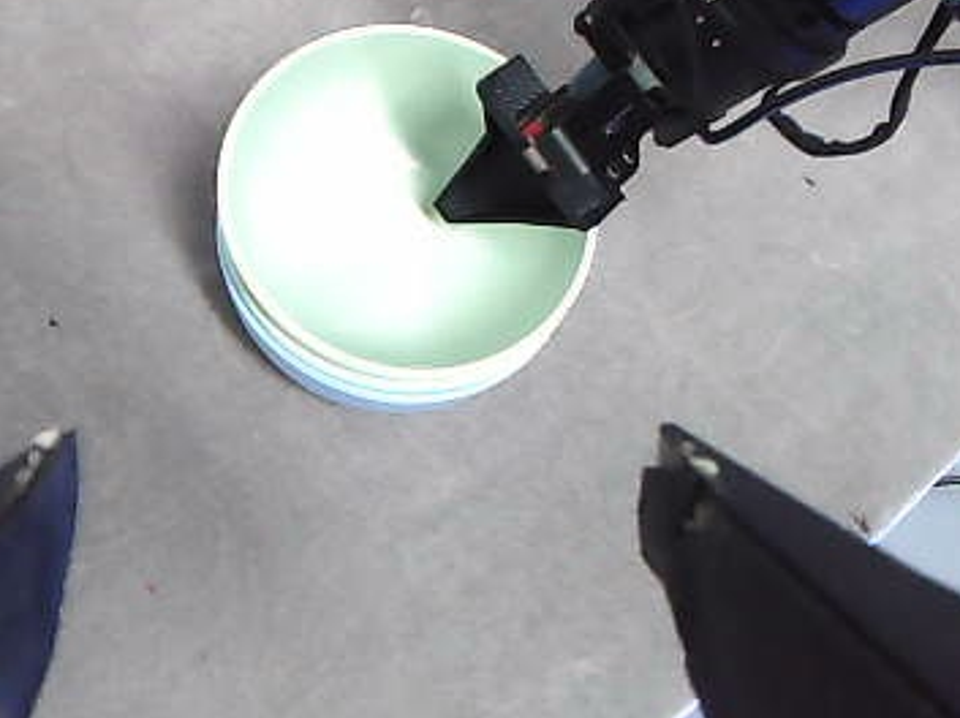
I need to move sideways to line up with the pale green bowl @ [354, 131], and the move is 0.5 centimeters left.
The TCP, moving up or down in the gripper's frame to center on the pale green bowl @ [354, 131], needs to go 7.1 centimeters down.
